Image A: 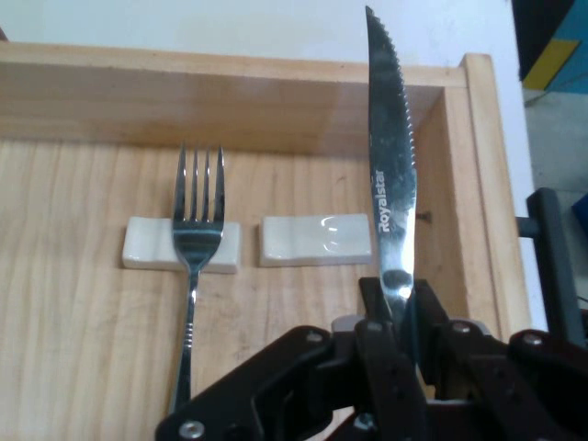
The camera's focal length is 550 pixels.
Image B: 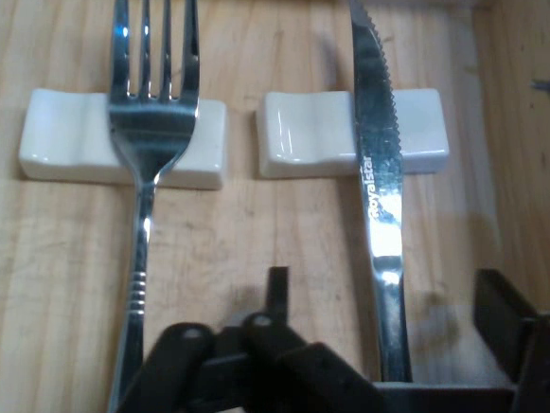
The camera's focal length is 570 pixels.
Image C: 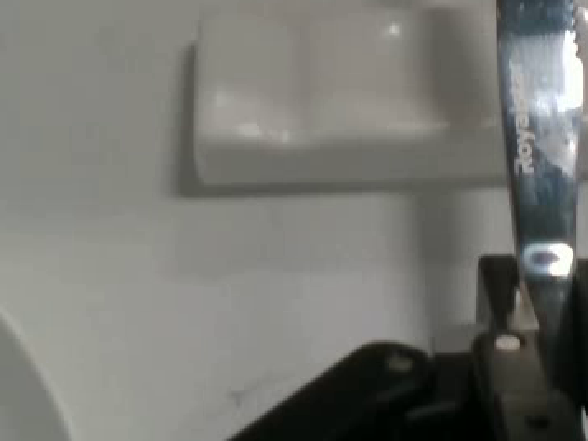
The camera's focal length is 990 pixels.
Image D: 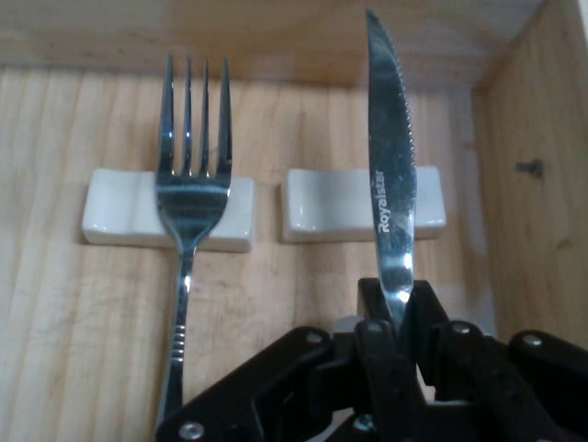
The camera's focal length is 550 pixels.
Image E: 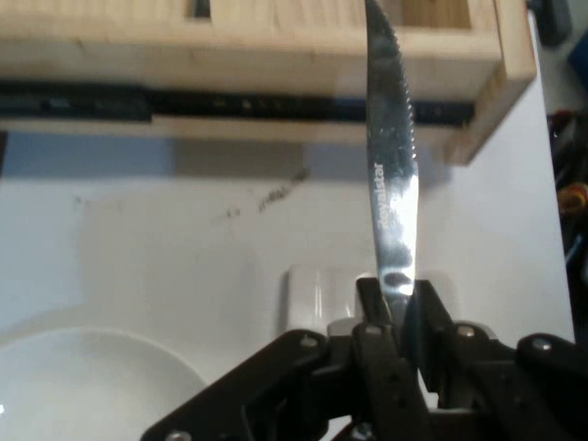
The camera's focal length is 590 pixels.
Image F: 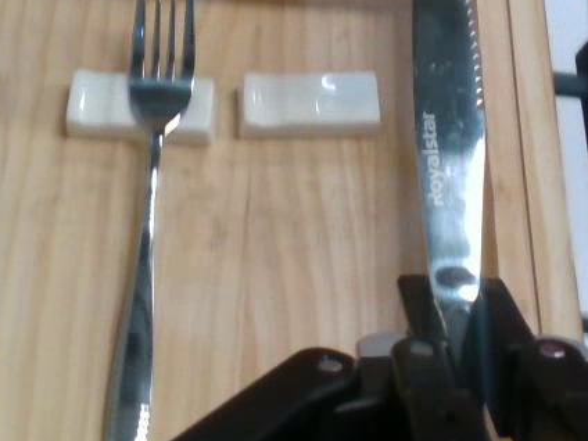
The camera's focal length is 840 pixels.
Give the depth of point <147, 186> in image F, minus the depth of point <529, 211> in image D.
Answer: 18.1 cm
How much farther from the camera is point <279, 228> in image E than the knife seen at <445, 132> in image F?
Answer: 20.4 cm
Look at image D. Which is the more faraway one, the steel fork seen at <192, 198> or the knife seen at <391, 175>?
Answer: the steel fork
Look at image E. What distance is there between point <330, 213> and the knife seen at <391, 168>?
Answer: about 21.0 cm
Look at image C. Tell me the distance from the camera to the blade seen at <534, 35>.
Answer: about 17.9 cm
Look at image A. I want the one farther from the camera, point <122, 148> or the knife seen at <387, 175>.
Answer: point <122, 148>
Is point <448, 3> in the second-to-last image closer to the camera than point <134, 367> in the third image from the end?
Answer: no
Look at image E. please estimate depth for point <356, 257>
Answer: about 37.8 cm
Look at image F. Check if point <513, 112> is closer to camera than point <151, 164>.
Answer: yes
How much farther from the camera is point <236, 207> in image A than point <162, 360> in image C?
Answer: 15.6 cm
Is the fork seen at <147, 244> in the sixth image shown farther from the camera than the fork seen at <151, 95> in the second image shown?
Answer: yes
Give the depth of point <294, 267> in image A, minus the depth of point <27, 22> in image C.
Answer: 11.0 cm
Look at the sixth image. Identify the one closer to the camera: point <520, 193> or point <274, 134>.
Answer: point <520, 193>
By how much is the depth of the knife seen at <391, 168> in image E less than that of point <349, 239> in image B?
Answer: 4.2 cm
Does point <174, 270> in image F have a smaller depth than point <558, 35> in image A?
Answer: yes
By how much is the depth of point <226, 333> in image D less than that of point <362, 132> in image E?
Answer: 11.6 cm
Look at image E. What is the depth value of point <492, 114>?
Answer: about 32.3 cm
